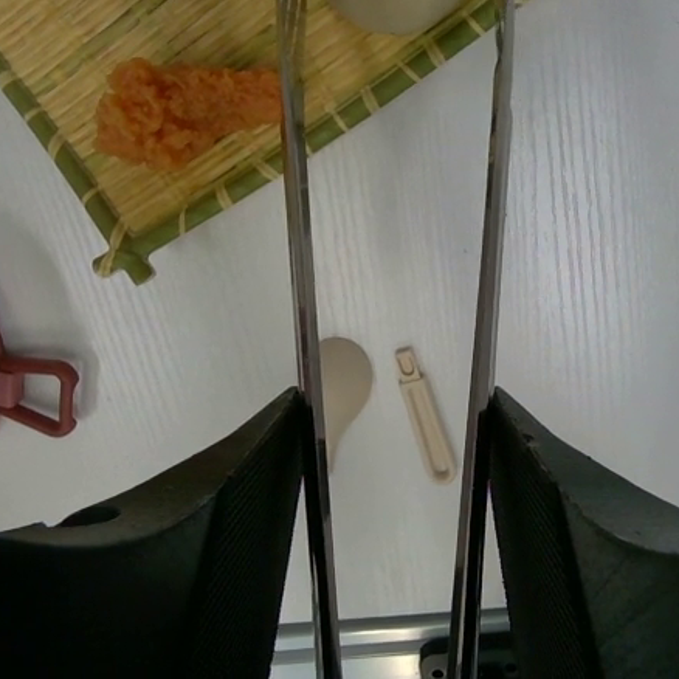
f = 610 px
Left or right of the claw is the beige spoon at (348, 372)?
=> I'm going with left.
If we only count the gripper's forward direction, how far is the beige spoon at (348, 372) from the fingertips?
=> Approx. 3.1 in.
